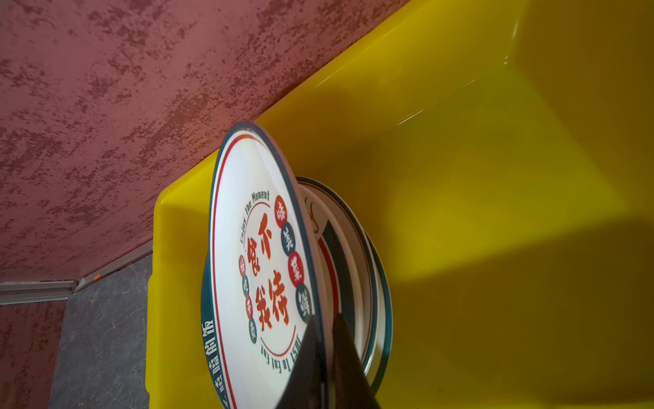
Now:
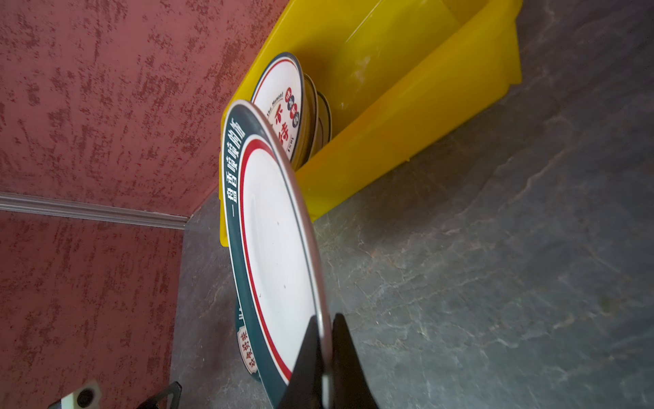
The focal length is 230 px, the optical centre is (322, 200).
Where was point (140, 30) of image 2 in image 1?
out of view
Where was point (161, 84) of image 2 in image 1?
[17, 140]
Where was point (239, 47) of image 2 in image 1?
[204, 104]
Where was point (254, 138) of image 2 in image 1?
moved
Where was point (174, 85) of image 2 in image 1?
[51, 144]
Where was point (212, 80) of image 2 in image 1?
[141, 143]
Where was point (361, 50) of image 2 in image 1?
[412, 153]
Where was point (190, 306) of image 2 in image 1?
out of view
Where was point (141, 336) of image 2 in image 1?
out of view
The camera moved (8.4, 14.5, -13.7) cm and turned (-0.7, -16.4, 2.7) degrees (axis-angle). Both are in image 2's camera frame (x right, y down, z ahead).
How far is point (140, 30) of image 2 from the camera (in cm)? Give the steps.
In image 1: out of view, so can't triangulate
Depth ≈ 31.6 cm
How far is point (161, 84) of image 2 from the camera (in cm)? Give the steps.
In image 1: (17, 140)
Lens distortion: small, but non-square pixels can throw off triangulation
Depth ≈ 38.8 cm
